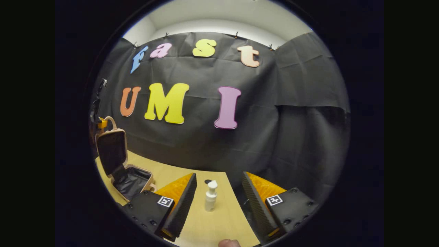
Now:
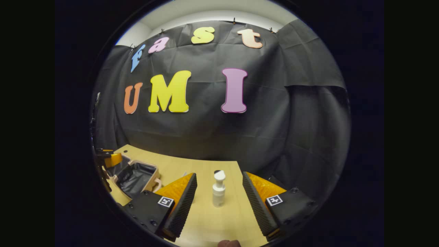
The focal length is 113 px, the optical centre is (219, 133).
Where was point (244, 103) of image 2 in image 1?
[235, 120]
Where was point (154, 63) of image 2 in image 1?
[154, 70]
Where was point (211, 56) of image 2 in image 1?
[209, 71]
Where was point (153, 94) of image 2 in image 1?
[150, 101]
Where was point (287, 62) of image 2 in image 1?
[280, 82]
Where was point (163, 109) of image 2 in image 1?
[159, 118]
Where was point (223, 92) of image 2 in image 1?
[217, 108]
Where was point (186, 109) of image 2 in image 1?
[181, 122]
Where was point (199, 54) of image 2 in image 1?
[198, 67]
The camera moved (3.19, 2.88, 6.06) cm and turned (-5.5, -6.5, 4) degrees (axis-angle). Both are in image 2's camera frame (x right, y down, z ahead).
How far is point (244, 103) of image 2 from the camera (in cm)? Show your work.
Match in image 1: (235, 120)
Lens distortion: too large to triangulate
Depth ≈ 73.6 cm
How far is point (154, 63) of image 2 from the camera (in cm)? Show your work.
Match in image 1: (154, 70)
Lens distortion: too large to triangulate
Depth ≈ 63.7 cm
